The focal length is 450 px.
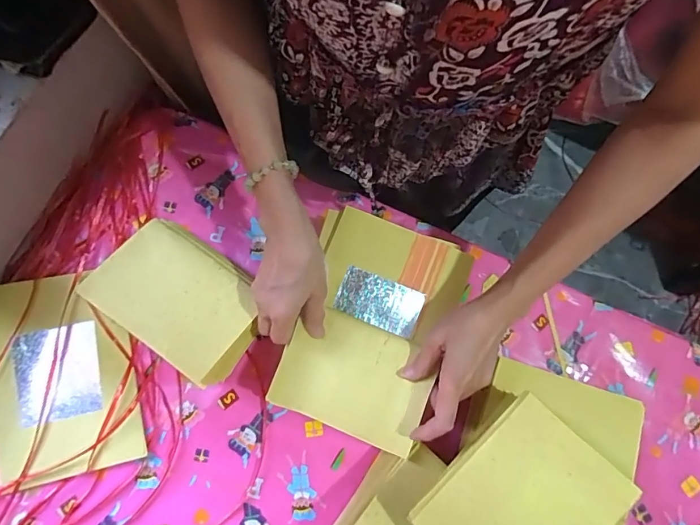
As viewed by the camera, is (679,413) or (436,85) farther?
(679,413)

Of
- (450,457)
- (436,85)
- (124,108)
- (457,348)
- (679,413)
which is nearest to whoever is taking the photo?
(436,85)

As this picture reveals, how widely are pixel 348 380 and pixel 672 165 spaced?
0.34 m

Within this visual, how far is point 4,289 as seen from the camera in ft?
1.79

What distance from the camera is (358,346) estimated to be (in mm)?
486

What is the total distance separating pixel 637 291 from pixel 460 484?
1226mm

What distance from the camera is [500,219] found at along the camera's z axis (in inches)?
55.76

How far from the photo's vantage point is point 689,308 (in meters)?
1.35

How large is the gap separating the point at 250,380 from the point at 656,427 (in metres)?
0.50

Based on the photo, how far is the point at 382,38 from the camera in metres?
0.31

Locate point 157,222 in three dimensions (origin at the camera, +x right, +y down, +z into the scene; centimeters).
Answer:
(-21.7, -4.5, 51.2)

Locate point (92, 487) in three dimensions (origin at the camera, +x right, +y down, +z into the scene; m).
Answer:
(-0.297, 0.260, 0.517)

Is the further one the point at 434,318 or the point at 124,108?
the point at 124,108

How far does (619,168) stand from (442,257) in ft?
0.65

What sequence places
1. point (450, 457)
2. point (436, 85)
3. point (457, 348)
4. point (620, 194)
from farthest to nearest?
point (450, 457) > point (457, 348) > point (620, 194) > point (436, 85)

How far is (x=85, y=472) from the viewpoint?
0.52 m

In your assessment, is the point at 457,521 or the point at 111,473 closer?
the point at 457,521

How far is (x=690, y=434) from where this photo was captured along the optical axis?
0.54m

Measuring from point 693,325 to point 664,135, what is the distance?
1.30 meters

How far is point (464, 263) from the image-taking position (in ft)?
1.72

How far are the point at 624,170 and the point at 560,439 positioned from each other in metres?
0.24

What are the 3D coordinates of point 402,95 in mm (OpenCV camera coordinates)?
(41, -130, 355)

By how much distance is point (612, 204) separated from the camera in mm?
375
